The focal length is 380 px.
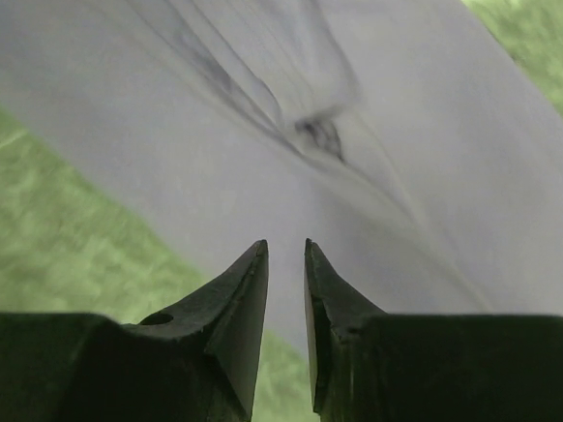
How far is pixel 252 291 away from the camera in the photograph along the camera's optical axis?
0.363 feet

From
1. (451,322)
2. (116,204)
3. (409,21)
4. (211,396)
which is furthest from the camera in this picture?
(116,204)

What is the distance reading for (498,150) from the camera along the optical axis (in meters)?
0.22

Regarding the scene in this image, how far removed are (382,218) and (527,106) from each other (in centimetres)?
10.8

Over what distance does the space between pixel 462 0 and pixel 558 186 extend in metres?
0.13

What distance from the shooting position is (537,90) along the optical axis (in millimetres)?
214

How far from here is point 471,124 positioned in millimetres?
217

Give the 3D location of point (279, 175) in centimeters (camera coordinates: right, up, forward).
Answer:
(-0.1, 2.1, 22.2)

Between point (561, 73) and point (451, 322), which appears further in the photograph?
point (561, 73)

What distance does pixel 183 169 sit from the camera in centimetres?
22.0

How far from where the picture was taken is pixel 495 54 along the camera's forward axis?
209 mm

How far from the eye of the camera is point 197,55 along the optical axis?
0.676 ft

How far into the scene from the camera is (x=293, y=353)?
0.840 feet

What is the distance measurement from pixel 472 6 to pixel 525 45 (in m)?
0.04

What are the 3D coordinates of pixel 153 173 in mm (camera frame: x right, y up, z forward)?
(-73, 21, 221)

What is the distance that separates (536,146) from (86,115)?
0.868ft

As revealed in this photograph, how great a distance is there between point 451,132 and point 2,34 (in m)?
0.25

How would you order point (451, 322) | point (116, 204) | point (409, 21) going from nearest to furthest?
point (451, 322)
point (409, 21)
point (116, 204)

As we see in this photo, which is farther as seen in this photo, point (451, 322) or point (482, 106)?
point (482, 106)

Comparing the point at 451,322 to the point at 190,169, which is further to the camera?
the point at 190,169

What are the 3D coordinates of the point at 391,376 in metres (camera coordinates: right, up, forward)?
(0.009, -0.013, 0.031)

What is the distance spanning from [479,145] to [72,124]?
0.776 ft

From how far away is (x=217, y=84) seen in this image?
0.21 metres
